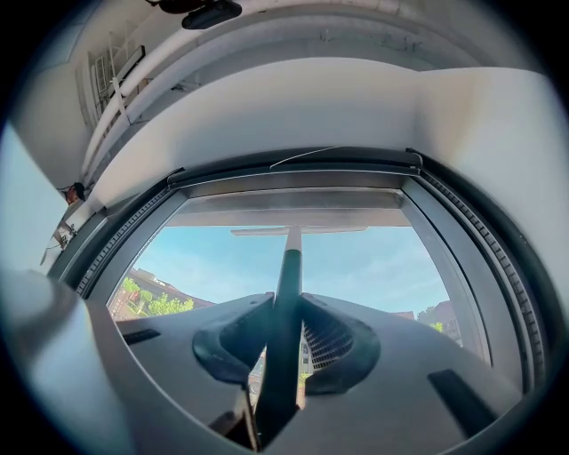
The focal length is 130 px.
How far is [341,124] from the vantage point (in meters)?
0.314

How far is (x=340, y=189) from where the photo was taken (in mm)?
384

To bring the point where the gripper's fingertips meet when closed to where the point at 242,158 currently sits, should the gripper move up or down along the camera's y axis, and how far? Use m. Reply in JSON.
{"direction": "up", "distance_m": 0.248}

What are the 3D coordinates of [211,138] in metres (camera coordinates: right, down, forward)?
(-0.262, -0.315, 0.376)

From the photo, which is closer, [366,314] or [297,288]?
[366,314]

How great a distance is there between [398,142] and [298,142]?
0.325m

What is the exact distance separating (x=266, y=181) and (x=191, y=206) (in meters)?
0.324

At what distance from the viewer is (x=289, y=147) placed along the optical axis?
1.263 feet

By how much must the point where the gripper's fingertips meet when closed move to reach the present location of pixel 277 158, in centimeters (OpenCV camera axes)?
(-1.6, -22.7, 20.2)

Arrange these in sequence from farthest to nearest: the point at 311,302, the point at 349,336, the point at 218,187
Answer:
the point at 218,187 → the point at 311,302 → the point at 349,336

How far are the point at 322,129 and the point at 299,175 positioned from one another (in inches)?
6.46

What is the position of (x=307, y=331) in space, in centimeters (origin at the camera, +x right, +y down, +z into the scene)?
(1.6, 8.4, 9.4)

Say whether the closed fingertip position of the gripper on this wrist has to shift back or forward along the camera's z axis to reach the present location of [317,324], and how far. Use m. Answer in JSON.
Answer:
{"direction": "back", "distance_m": 0.024}

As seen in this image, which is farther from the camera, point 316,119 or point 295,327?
point 316,119

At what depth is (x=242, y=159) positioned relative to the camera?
334mm

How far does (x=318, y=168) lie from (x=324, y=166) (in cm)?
1.4

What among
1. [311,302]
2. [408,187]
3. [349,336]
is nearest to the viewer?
[349,336]

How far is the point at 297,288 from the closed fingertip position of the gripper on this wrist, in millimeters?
16

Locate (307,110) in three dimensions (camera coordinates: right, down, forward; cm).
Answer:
(5.6, -33.2, 30.2)

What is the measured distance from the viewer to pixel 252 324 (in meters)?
0.076

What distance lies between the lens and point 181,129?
1.138ft

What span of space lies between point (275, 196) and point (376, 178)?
31.1 cm

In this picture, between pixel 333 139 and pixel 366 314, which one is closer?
pixel 366 314

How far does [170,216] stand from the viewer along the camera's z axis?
15.06 inches

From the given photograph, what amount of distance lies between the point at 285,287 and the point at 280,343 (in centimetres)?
4.5

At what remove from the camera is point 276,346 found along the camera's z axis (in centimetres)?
8.0

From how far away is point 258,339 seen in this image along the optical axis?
82 mm
